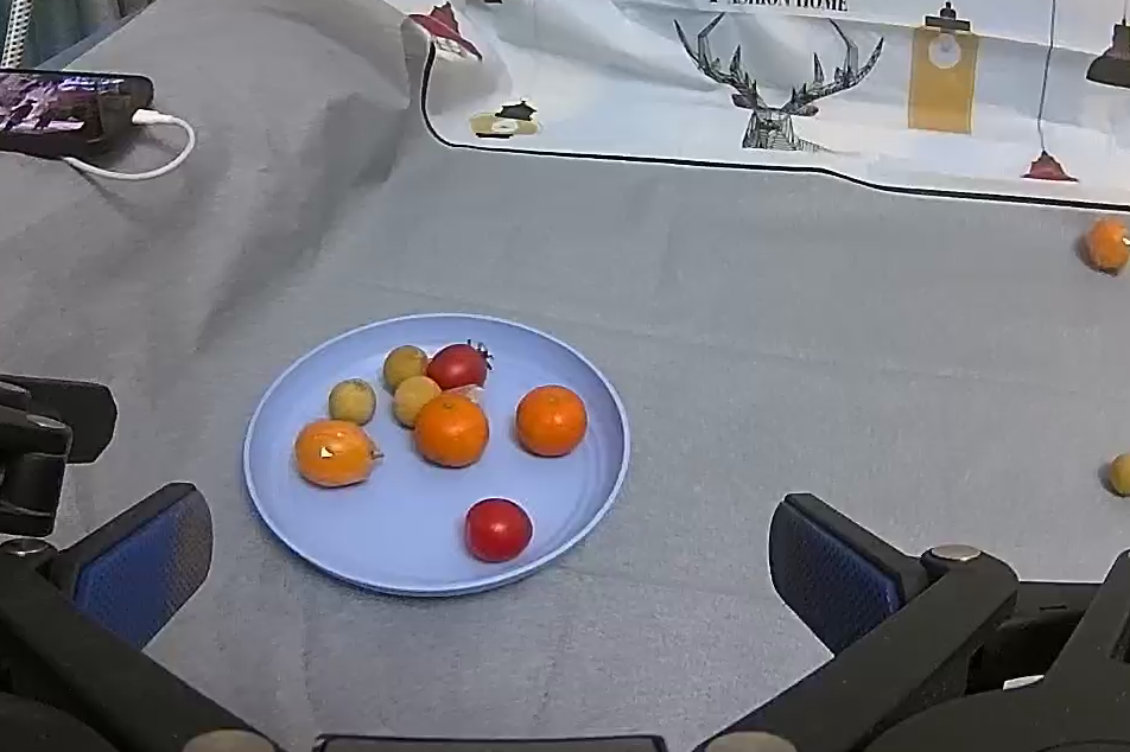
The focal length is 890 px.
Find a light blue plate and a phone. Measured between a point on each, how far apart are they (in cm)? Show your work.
Light blue plate: pixel (383, 533), depth ~ 43.2 cm
Phone: pixel (8, 110), depth ~ 46.5 cm
Offset across the image ~ 32.5 cm
Depth offset = 46.5 - 43.2 = 3.3 cm
Distance = sqrt(offset across the image**2 + depth offset**2) = sqrt(32.5**2 + 3.3**2) = 32.7 cm
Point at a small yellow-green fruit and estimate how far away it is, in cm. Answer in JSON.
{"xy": [351, 400], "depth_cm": 48.6}
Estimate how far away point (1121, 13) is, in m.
0.608
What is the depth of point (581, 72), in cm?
81.9
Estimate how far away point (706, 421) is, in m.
0.495
